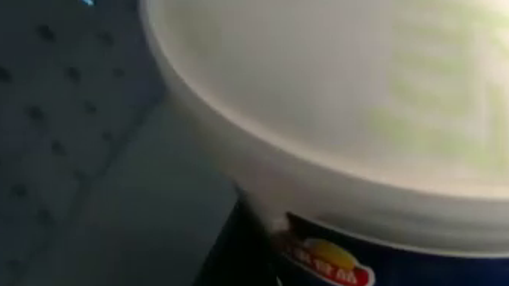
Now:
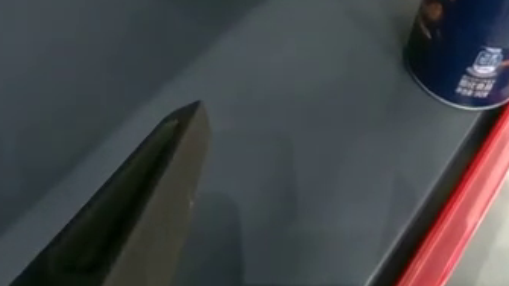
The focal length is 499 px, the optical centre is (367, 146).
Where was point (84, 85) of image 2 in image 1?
out of view
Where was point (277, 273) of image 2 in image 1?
out of view
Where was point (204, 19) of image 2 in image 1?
out of view
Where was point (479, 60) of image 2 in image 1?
out of view
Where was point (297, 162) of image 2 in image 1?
out of view
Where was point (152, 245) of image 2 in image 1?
on the gripper
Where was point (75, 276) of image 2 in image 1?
on the gripper
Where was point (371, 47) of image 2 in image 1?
out of view
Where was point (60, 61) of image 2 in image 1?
out of view
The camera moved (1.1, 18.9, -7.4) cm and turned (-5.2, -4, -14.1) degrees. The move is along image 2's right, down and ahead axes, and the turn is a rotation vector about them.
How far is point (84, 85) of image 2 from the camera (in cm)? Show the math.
In image 1: out of view, so can't triangulate
Estimated depth ≈ 23.9 cm
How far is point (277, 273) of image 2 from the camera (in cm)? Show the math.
In image 1: out of view, so can't triangulate
Estimated depth ≈ 20.7 cm
